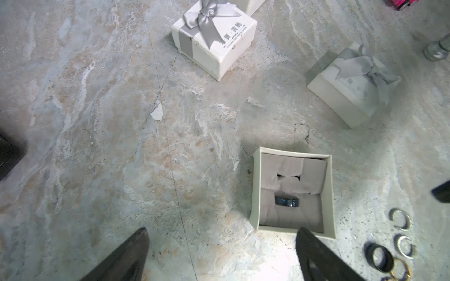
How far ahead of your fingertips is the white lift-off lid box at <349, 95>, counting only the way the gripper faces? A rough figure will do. roughly 12 cm
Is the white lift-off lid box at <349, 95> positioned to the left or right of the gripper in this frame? right
